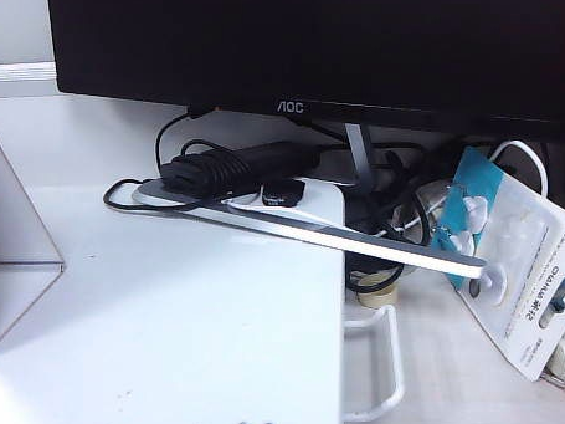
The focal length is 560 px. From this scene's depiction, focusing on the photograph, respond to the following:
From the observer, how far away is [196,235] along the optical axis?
0.453m

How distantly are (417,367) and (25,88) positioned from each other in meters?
0.518

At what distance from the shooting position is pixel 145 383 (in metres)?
0.299

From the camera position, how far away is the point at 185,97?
510 mm

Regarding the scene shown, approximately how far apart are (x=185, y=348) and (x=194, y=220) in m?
0.173

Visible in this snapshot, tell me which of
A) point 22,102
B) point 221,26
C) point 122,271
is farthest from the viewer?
point 22,102

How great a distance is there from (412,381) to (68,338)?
0.215 metres

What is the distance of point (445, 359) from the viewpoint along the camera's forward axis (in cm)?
38.1

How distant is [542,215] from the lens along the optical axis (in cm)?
36.1

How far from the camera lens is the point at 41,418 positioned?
284 millimetres

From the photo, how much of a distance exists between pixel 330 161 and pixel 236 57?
17.1cm

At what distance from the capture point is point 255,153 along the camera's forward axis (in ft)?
1.748

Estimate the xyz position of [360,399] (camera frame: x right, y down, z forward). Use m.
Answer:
(0.048, 0.116, 0.347)

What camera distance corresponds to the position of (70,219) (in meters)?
0.507

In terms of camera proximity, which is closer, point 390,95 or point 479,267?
point 479,267

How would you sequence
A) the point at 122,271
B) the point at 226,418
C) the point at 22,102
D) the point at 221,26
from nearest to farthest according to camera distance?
the point at 226,418 < the point at 122,271 < the point at 221,26 < the point at 22,102

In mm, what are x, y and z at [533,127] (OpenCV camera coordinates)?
(165, -56, 366)

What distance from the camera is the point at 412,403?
0.348 meters

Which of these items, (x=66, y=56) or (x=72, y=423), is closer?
(x=72, y=423)

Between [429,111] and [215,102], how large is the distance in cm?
19.0

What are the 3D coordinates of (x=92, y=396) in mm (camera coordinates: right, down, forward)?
(-97, 94, 295)

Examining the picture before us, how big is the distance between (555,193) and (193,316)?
396 mm

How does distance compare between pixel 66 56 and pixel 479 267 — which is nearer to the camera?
pixel 479 267
